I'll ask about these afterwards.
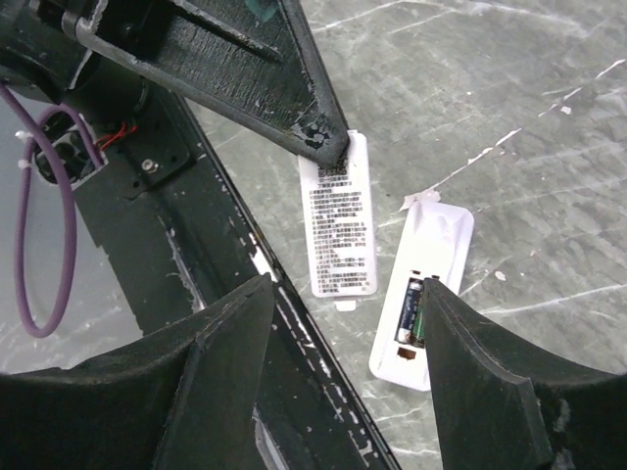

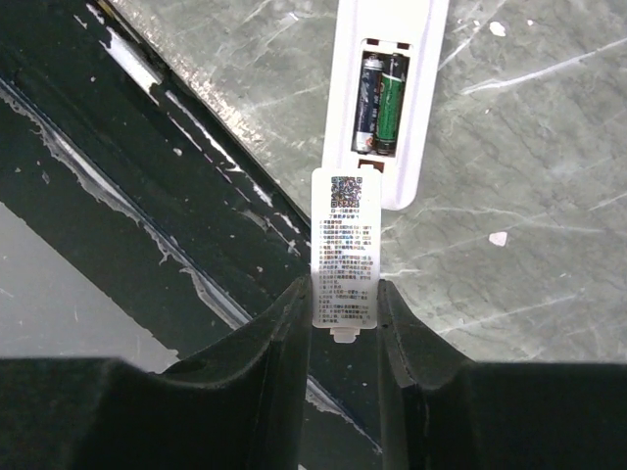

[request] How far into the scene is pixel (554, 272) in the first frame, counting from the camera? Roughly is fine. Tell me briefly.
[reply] Looks like 28 centimetres.
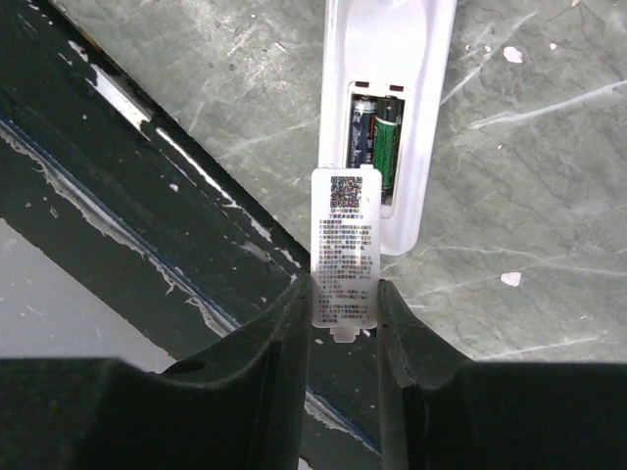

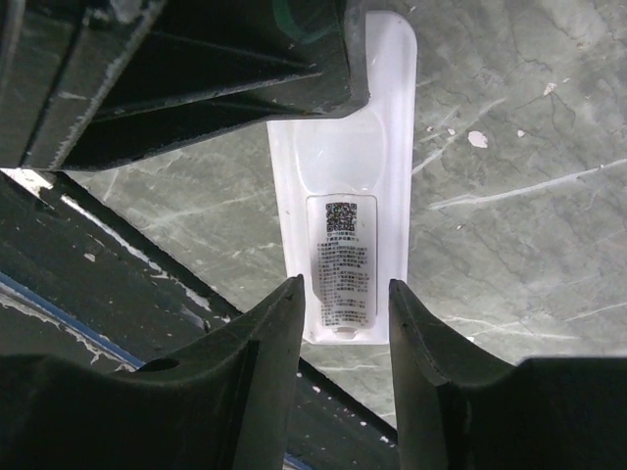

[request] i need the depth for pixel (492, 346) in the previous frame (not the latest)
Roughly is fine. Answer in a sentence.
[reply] The camera is 23 centimetres from pixel (492, 346) in the previous frame (not the latest).
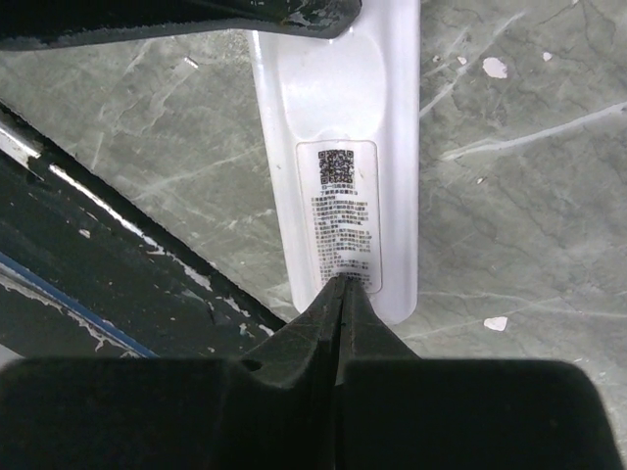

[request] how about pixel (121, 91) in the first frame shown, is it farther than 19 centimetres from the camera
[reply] Yes.
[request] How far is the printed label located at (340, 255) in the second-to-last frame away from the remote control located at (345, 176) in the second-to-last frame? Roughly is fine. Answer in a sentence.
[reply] My estimate is 3 centimetres.
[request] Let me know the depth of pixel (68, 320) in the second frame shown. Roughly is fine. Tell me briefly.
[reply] About 28 centimetres.
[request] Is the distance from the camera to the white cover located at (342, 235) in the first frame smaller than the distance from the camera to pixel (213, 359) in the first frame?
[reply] No.
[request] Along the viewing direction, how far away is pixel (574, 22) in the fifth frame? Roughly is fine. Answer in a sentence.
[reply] It's roughly 11 centimetres from the lens.
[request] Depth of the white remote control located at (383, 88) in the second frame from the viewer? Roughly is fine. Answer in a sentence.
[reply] The depth is 19 centimetres.
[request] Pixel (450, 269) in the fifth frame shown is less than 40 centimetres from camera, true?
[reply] Yes.
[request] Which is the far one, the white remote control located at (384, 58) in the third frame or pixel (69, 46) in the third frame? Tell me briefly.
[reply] Looks like pixel (69, 46) in the third frame.
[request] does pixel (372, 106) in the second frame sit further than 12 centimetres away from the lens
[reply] Yes.
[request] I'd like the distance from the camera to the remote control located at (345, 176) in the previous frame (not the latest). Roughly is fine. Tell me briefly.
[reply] 14 centimetres from the camera.
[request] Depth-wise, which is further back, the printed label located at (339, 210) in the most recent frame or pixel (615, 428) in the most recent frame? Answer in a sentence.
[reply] Pixel (615, 428) in the most recent frame is further.
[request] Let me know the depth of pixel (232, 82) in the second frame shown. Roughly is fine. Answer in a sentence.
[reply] The depth is 22 centimetres.
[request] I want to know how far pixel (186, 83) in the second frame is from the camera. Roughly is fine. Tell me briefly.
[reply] 22 centimetres.
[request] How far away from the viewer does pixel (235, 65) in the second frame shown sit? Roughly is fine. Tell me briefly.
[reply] Depth: 22 centimetres.
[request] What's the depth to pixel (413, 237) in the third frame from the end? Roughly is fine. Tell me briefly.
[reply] Maybe 19 centimetres.
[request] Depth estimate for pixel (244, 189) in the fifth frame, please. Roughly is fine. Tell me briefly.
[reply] 17 centimetres from the camera.
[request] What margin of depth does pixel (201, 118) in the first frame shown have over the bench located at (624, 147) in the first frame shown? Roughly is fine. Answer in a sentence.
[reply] Pixel (201, 118) in the first frame shown sits 11 centimetres further back.
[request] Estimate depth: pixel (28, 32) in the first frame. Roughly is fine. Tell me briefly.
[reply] Around 30 centimetres.
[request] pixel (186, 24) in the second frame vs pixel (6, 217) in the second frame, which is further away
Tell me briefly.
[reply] Farther: pixel (6, 217) in the second frame
